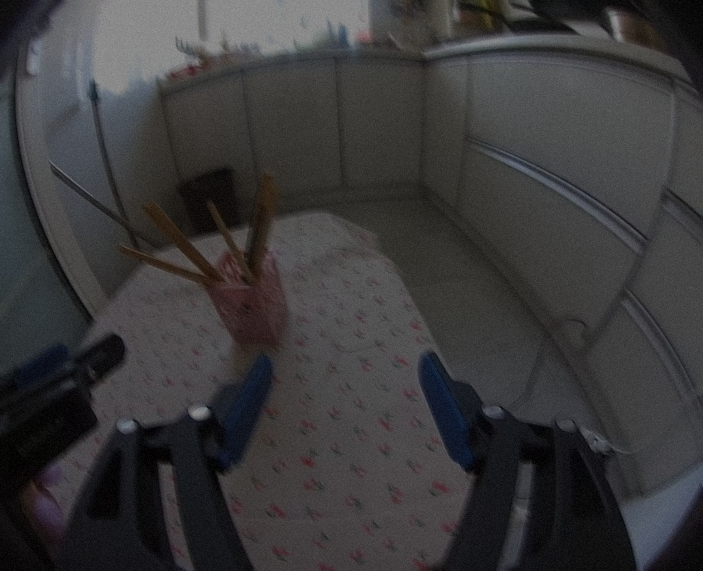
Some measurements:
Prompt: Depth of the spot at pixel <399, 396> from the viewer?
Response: 27.5 centimeters

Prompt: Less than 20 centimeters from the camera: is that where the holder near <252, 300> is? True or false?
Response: False

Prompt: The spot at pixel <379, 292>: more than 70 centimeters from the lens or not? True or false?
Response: False

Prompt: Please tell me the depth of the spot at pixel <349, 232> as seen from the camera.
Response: 59.5 centimeters

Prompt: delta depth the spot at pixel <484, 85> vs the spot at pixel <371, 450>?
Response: 36.0 centimeters

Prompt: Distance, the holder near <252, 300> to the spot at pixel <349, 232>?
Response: 35.3 centimeters

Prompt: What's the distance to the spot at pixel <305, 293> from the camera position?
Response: 41.2 centimeters

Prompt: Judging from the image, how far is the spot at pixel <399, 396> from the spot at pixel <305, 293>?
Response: 21.4 centimeters

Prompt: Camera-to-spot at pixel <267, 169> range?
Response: 113.7 centimeters

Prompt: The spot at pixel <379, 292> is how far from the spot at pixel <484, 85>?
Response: 78.4 centimeters

